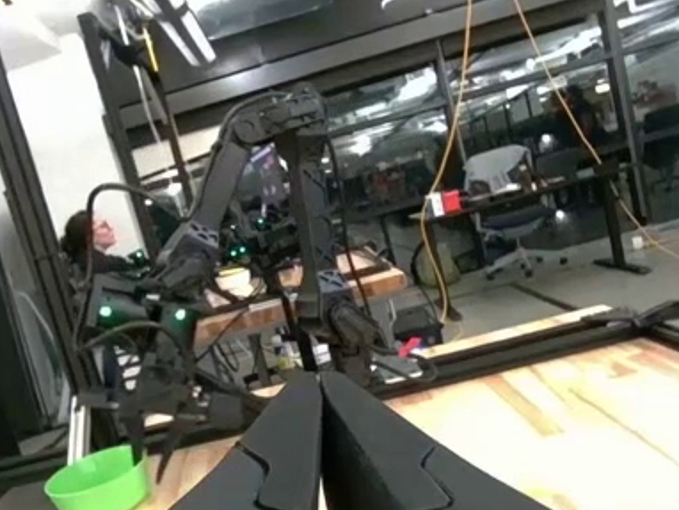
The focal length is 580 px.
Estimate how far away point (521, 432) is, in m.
0.570
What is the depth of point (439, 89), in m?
3.625
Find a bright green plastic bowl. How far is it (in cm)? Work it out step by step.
Position in the image: (100, 486)
Edges: (57, 508), (144, 465)
Span in the image = √((144 − 57)² + (508 − 465)²) = 97 px
Physical span ≈ 10.0 cm
Distance = focal length × physical span / span in the image = 580 × 10.0 / 97 = 59.8 cm
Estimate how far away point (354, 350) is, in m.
0.755
